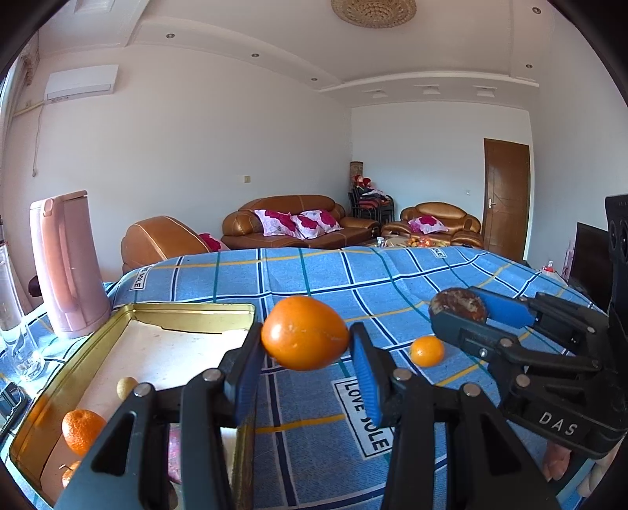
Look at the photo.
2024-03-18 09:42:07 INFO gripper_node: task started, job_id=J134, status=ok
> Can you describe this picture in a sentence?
Black gripper jaws are around an orange above a table with a blue checked cloth, in a living room with brown leather sofas.
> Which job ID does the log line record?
Job ID J134
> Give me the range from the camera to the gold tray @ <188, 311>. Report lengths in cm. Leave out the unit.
28
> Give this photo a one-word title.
Oranges
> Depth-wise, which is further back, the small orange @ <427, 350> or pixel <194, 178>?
pixel <194, 178>
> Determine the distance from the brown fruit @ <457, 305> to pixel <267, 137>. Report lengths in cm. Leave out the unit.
331
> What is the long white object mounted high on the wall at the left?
It is an air conditioner.
